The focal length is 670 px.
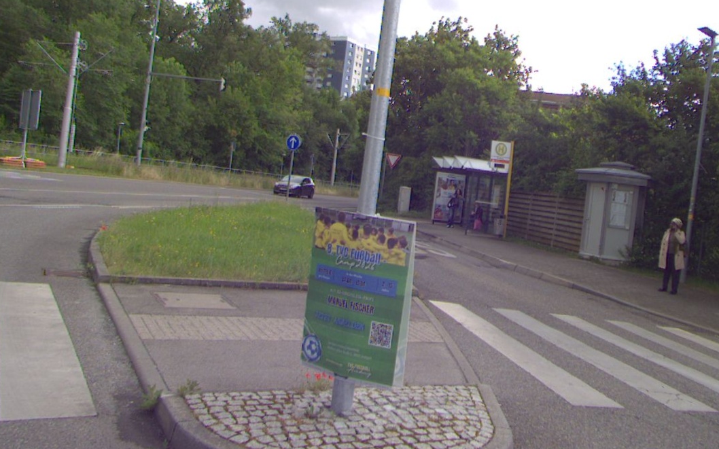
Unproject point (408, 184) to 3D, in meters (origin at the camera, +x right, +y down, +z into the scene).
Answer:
(2.62, -2.03, 34.91)

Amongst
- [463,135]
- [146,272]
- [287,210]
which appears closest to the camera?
[146,272]

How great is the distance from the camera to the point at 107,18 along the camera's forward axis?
72.6 meters

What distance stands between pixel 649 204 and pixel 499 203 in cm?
720

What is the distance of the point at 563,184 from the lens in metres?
20.9

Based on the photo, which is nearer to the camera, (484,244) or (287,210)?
(484,244)

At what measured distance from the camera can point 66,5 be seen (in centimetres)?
7426

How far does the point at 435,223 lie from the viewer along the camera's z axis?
1169 inches

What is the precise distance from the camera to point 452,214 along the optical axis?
2777 centimetres

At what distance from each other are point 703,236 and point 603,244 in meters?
3.81

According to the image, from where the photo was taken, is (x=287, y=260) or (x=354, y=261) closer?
(x=354, y=261)

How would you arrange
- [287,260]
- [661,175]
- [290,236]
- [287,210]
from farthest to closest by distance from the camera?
[287,210]
[661,175]
[290,236]
[287,260]

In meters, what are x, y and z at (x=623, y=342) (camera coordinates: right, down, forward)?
(3.58, 1.53, 8.83)

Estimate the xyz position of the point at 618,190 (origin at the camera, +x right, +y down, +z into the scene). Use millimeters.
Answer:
(7145, -893, 17790)

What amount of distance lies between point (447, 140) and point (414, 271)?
101 ft

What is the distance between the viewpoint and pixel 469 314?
918cm

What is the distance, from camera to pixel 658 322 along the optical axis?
11132mm

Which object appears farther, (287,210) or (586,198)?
(287,210)

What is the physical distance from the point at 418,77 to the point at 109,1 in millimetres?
43039

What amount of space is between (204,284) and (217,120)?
241ft

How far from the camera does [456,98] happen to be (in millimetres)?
31345

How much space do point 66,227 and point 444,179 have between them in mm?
18219

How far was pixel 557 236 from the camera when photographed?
21468 mm
